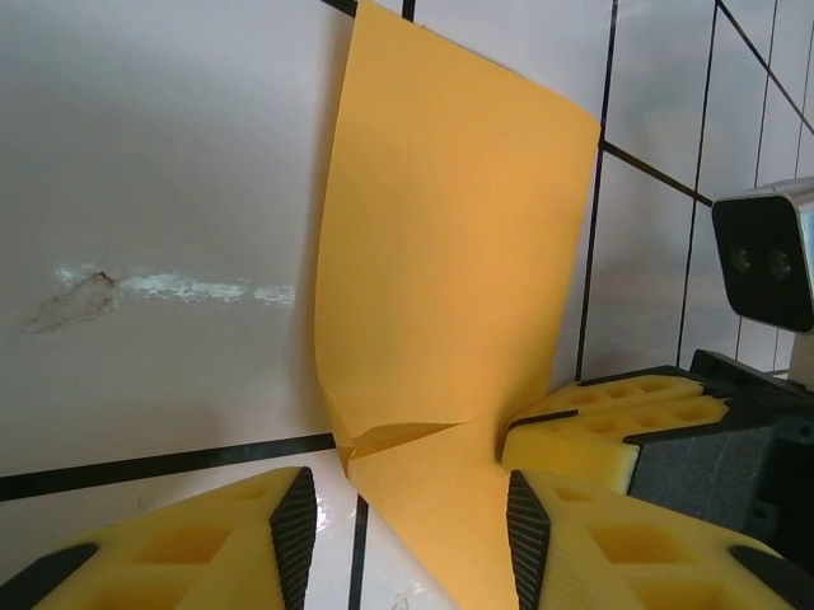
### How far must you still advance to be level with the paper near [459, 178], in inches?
Estimated 2.8 inches.

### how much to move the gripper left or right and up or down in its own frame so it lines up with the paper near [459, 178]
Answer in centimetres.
It's 1.3 centimetres to the right and 4.3 centimetres up.

